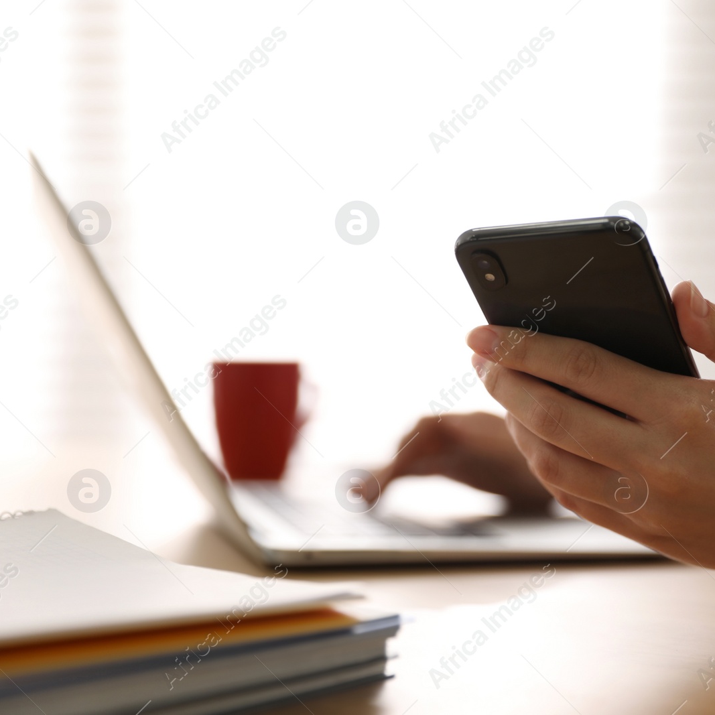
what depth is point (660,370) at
Approximately 49.4 centimeters.
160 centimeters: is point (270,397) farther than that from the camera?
Nope.
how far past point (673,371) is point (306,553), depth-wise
Approximately 8.2 centimeters.
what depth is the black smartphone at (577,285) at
Approximately 47.0 centimeters.
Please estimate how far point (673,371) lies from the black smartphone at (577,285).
Approximately 6.4 centimeters.
